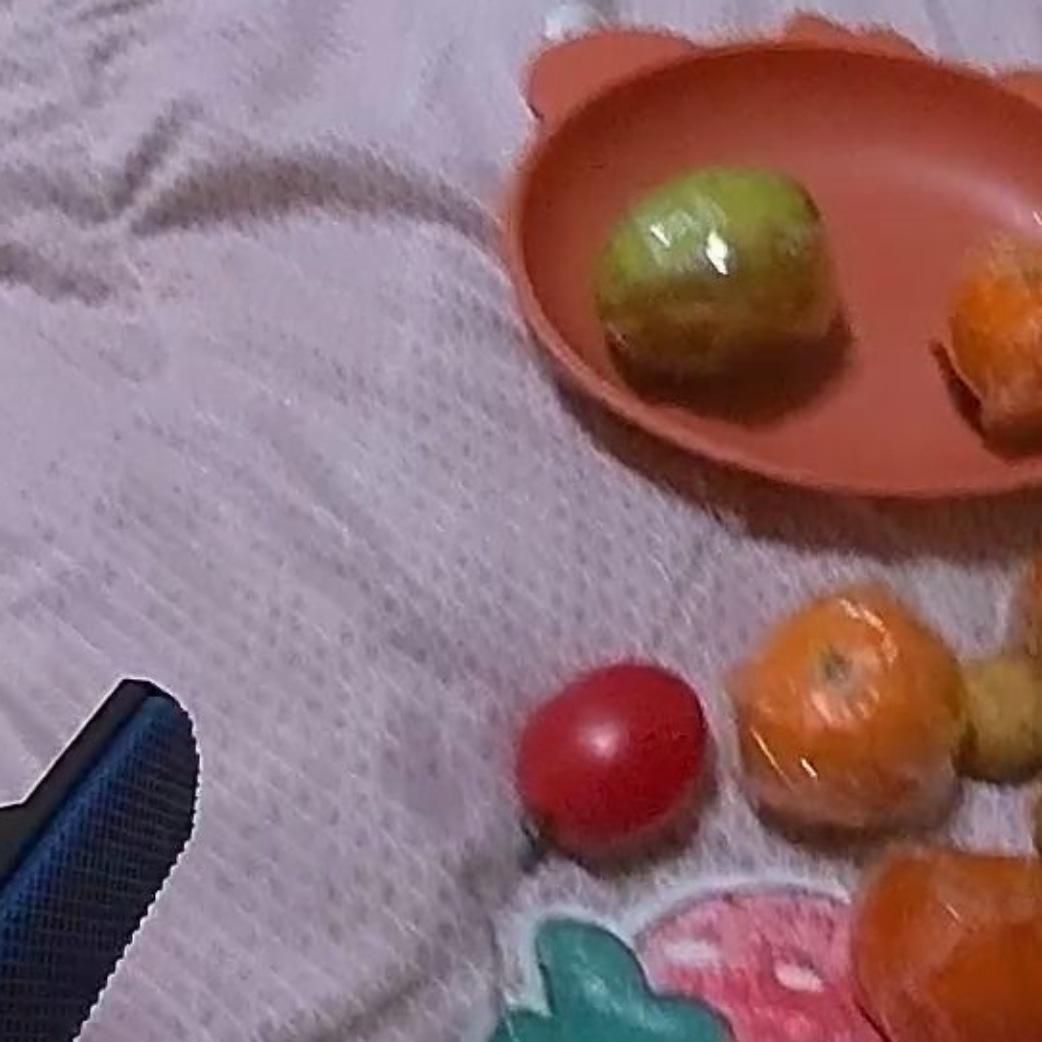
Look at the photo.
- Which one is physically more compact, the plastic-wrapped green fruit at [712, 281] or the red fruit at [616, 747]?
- The red fruit.
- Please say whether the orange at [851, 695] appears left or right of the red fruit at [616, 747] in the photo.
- Right.
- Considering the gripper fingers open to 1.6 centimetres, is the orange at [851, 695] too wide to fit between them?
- Yes.
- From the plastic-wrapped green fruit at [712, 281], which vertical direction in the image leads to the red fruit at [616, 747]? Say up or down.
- Down.
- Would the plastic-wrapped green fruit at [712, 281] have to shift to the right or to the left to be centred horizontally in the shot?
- Left.
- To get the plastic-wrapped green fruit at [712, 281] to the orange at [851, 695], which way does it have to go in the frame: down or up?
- Down.
